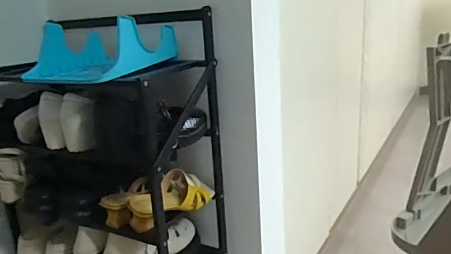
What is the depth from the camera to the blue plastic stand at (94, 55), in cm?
81.4
